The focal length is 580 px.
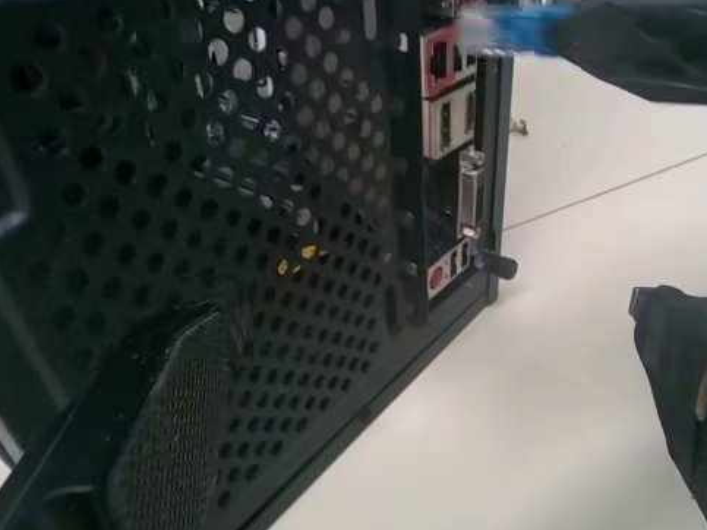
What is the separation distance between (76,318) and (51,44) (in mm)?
50

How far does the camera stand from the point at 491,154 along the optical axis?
223 millimetres

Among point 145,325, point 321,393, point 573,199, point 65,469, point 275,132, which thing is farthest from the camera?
point 573,199

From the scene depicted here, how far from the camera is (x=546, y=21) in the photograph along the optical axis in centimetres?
13.2

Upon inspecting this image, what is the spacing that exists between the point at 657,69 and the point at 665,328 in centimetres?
5.7

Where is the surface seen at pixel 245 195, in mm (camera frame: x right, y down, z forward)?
(-25, -16, 137)

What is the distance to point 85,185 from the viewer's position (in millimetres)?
107

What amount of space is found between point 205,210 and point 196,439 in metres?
0.063

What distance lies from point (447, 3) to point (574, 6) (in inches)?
2.23

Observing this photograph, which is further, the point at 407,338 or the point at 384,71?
the point at 407,338

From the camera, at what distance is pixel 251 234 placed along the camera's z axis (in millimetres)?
143

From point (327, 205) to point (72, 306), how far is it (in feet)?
0.230

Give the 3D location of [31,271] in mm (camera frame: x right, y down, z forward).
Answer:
(-56, 1, 105)

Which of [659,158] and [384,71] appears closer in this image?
[384,71]

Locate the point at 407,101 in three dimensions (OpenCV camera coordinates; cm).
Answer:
(1.6, -4.8, 16.8)

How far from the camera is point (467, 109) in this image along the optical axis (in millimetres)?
201

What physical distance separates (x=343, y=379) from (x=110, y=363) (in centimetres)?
12.5

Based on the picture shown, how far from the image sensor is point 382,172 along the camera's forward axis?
17.2cm

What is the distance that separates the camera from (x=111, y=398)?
67 mm

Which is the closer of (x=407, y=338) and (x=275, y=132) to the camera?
(x=275, y=132)

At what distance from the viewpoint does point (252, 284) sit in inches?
5.83

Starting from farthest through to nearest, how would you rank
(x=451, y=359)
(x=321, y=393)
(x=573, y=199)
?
(x=573, y=199) → (x=451, y=359) → (x=321, y=393)

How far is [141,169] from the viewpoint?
11.4cm
